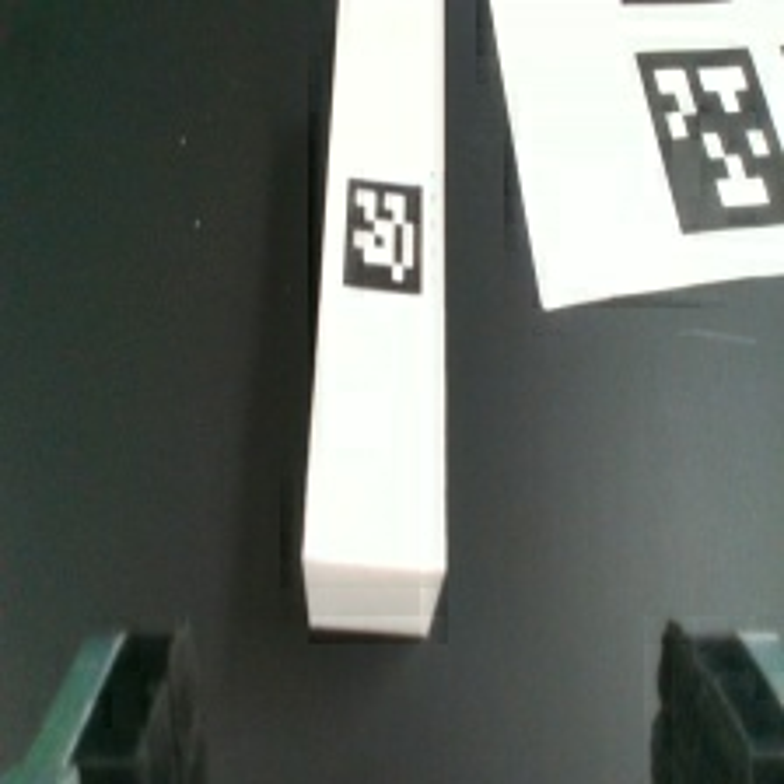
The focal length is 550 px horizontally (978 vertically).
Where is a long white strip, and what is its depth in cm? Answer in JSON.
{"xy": [372, 551], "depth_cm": 11.4}
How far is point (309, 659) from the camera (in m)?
0.139
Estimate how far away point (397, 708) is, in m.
0.138
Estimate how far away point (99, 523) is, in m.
0.145
